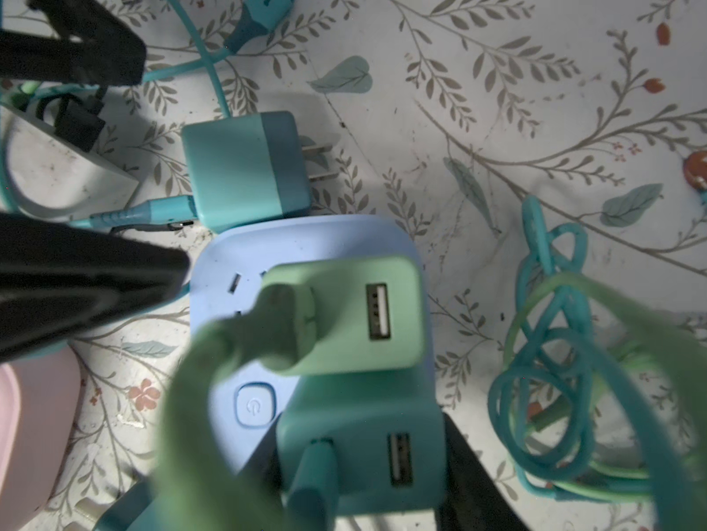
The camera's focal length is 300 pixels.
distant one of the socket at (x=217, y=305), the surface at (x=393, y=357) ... The socket at (x=217, y=305)
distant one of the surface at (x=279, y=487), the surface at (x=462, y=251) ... The surface at (x=462, y=251)
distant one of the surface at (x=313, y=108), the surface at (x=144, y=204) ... The surface at (x=313, y=108)
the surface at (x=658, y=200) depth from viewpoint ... 13.3cm
